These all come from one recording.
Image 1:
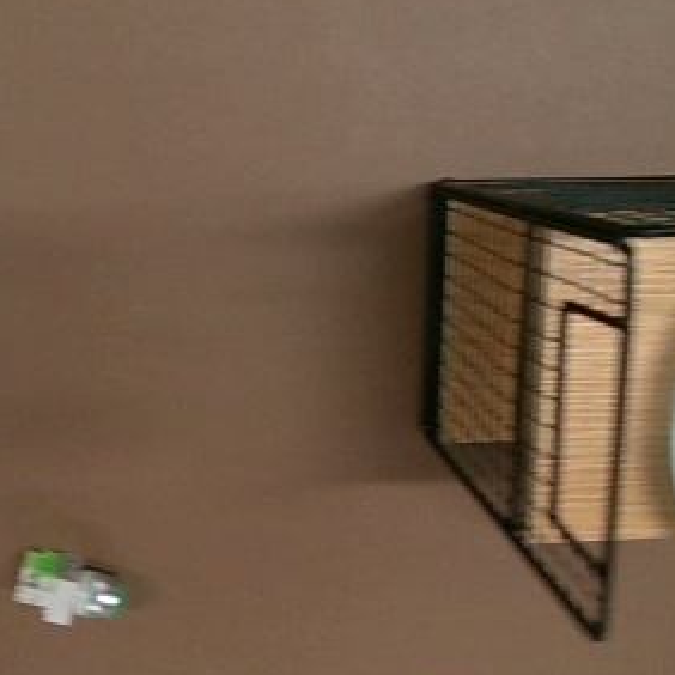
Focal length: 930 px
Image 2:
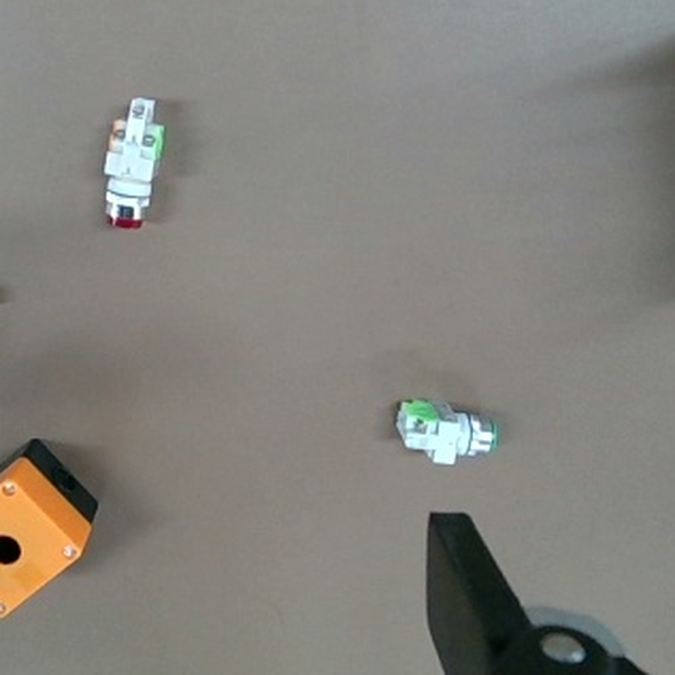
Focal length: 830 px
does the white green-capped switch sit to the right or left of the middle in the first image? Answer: left
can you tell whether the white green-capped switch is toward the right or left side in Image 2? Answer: right
